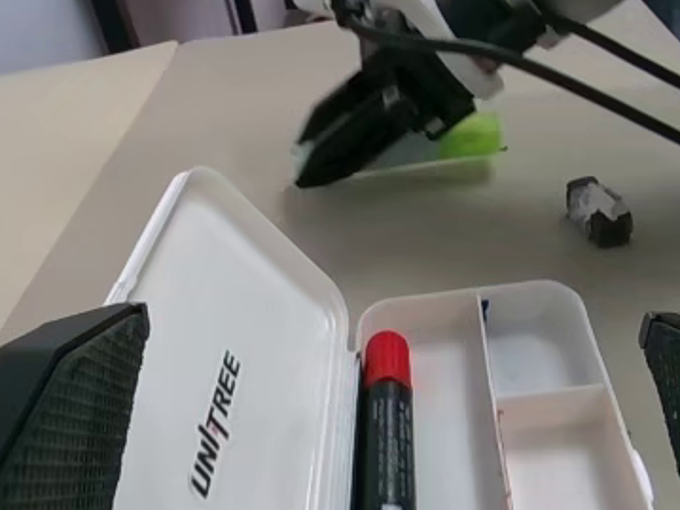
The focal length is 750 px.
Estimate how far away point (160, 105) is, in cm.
57.5
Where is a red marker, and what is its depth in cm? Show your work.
Position in the image: (381, 491)
Opposite edges: (355, 496), (413, 496)
Span in pixels = 413 - 355 = 58 px
True span ~ 1.7 cm
Depth = focal length * true span / span in pixels = 750 * 1.7 / 58 = 22.0 cm
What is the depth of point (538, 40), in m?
0.34
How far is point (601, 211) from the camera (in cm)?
30.5
